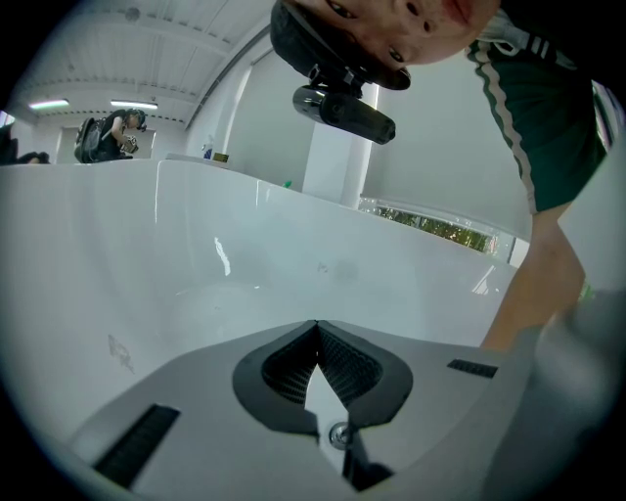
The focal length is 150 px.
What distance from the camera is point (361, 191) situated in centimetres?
63.1

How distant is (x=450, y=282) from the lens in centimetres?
28.0

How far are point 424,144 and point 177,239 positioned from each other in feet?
3.610

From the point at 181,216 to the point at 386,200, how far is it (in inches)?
35.12

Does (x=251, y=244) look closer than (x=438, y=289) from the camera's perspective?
No

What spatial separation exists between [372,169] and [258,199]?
0.545m

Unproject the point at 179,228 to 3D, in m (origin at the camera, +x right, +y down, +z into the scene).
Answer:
(-0.575, -0.094, 0.499)

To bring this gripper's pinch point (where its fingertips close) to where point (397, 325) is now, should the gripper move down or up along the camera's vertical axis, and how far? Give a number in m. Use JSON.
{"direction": "down", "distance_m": 0.157}

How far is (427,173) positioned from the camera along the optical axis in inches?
18.37

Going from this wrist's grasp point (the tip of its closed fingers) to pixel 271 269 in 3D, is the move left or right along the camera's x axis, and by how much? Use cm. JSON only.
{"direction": "left", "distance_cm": 19.5}

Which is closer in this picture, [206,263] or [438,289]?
[438,289]

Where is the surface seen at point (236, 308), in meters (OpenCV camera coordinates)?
(-0.308, 0.229, 0.521)

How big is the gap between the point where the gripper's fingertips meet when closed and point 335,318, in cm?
40.1

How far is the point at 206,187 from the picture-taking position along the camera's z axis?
0.606m

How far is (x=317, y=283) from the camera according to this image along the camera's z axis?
0.502 m

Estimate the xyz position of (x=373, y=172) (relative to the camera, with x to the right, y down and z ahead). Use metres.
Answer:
(0.263, -0.350, 0.595)

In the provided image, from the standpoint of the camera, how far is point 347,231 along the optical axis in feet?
1.423

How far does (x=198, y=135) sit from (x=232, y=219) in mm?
2515

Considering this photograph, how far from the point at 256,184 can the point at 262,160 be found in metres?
0.513

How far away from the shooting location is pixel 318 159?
56.3cm

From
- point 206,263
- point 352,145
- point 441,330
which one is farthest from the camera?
point 206,263

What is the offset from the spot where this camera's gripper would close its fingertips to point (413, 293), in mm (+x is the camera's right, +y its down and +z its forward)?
(248, 57, 225)

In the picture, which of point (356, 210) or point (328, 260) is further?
point (328, 260)

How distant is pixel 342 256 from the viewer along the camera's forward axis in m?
0.445

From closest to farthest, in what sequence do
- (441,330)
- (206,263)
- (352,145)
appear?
1. (441,330)
2. (352,145)
3. (206,263)

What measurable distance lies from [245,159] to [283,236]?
1.118 meters

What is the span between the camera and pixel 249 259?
663mm
